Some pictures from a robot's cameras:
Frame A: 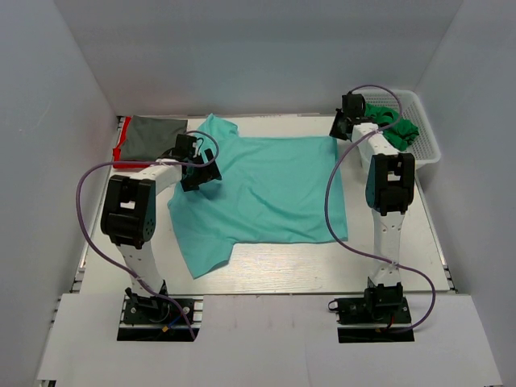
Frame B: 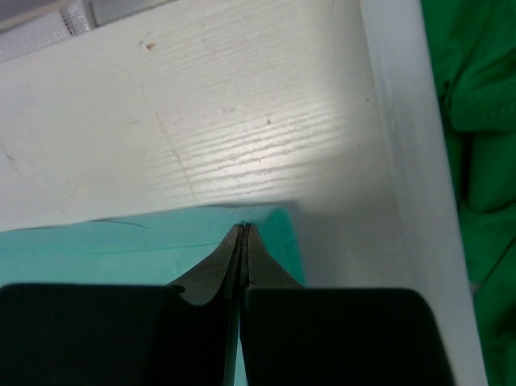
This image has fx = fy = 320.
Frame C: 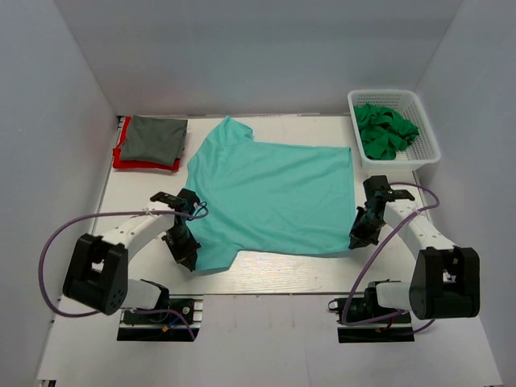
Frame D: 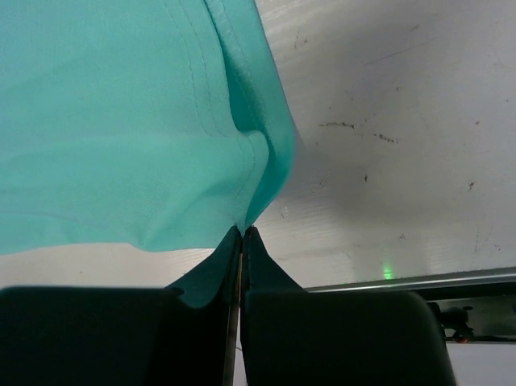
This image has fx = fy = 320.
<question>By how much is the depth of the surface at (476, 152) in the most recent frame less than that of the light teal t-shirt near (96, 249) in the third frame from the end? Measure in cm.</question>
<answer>8.2</answer>
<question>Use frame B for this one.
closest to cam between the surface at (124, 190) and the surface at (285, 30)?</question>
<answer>surface at (285, 30)</answer>
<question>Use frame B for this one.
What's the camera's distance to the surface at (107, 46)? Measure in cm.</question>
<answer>20.5</answer>
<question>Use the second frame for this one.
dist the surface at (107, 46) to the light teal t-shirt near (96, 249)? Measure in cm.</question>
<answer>13.8</answer>
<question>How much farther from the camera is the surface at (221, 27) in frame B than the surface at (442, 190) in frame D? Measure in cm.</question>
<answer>3.0</answer>
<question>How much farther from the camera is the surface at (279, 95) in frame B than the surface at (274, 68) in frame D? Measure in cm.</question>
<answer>6.4</answer>
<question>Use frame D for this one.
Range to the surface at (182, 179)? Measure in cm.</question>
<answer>17.4</answer>
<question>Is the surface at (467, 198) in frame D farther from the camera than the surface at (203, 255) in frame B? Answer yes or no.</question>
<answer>no</answer>
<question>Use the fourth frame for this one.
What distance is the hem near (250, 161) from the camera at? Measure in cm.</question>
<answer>15.6</answer>
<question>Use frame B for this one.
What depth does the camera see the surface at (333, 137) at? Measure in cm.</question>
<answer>18.4</answer>
